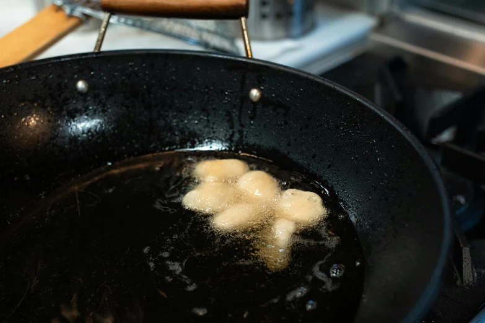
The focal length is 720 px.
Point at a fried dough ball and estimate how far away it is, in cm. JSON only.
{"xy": [220, 169], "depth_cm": 52.4}
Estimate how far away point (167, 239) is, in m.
0.477
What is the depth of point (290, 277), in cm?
44.8
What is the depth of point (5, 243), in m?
0.484
